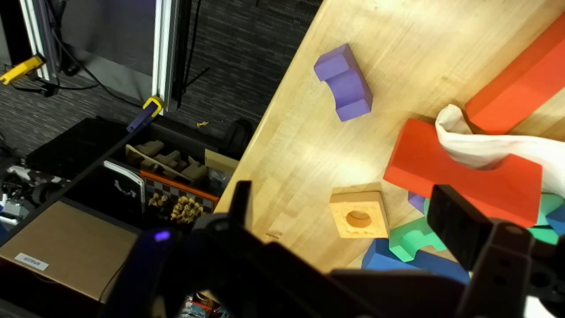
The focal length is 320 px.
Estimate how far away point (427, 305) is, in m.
0.08
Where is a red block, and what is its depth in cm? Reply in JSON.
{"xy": [454, 170], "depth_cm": 35.6}
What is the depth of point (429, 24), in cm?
33.9
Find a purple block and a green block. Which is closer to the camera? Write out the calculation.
Purple block: pixel (346, 84), depth ≈ 37.8 cm
Green block: pixel (414, 238), depth ≈ 49.4 cm
Comparison: 37.8 < 49.4
Answer: purple block
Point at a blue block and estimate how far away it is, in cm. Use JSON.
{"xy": [436, 265], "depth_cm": 51.7}
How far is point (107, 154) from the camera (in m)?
1.48
